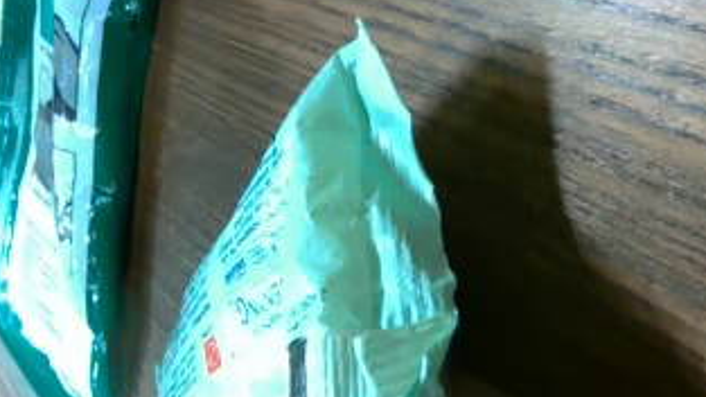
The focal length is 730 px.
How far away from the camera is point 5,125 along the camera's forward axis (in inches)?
9.09

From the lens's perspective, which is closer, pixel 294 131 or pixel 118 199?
pixel 294 131

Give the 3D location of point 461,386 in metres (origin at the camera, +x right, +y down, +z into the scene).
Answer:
(0.017, 0.029, 0.113)

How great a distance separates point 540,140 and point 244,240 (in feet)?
0.14

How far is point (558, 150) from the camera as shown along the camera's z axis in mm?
93

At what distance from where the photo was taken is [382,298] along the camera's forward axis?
0.267ft

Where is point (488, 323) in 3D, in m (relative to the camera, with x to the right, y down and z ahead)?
(0.020, 0.018, 0.106)

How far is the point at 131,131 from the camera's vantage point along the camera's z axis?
18.3 centimetres

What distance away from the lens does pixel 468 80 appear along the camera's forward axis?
0.336 ft

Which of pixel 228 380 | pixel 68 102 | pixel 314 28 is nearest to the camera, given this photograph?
pixel 228 380

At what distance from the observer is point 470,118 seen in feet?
0.34

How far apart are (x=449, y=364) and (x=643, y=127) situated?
0.05 meters

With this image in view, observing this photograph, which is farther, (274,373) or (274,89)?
(274,89)

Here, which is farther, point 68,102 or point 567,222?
point 68,102

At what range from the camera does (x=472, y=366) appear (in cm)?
11.0

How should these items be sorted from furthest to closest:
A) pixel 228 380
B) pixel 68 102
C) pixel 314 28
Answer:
1. pixel 68 102
2. pixel 314 28
3. pixel 228 380

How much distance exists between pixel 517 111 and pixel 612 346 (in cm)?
3.3

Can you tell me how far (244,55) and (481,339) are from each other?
0.07 m

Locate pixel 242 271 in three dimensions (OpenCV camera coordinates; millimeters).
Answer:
(-15, 10, 103)

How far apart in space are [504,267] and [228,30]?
0.254 feet

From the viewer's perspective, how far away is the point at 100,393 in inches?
8.51

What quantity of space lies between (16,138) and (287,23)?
0.444ft

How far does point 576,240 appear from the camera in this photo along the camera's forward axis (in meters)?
0.09
